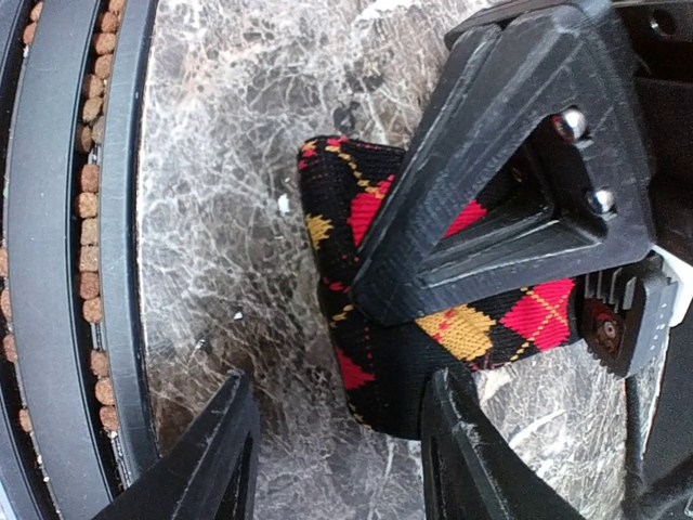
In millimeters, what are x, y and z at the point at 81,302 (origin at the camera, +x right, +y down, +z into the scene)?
(-72, 12, 88)

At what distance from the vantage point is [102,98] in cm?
8.9

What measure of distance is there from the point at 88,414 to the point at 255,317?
0.059 meters

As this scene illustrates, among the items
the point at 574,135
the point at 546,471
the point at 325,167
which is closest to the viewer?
the point at 574,135

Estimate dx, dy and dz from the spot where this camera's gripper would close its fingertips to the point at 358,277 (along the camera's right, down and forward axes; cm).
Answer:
(0.4, -2.6, 0.7)

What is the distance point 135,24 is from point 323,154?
0.240 ft

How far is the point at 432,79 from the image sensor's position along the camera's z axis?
0.121 metres

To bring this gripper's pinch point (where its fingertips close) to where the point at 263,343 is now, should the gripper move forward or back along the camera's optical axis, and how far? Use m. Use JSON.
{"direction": "forward", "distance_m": 0.022}

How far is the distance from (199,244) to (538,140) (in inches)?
3.62

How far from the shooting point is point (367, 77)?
11.2cm

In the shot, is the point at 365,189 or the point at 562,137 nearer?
the point at 562,137

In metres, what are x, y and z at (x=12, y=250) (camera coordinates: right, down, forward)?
(-0.090, -0.003, 0.076)

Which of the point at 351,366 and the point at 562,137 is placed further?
the point at 351,366

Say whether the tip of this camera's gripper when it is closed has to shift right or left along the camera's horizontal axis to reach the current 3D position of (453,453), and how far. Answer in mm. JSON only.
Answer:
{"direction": "right", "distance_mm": 19}

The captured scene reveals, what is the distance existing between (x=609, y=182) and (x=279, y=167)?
0.281 ft

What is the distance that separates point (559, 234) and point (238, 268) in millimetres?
87

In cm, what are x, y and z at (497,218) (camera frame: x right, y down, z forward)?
(4.7, -1.2, 10.1)

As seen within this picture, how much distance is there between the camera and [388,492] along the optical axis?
11.9cm

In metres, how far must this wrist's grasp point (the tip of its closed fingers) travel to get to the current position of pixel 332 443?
0.043

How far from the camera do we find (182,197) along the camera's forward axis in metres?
0.094

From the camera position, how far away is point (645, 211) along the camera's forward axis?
0.067 meters

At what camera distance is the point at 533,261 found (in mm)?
81

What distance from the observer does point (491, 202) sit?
0.106m

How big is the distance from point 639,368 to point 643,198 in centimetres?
8.6

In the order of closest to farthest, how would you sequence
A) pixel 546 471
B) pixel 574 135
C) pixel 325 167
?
pixel 574 135
pixel 325 167
pixel 546 471

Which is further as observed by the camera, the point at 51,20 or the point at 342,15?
the point at 342,15

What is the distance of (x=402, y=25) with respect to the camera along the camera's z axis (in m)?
0.117
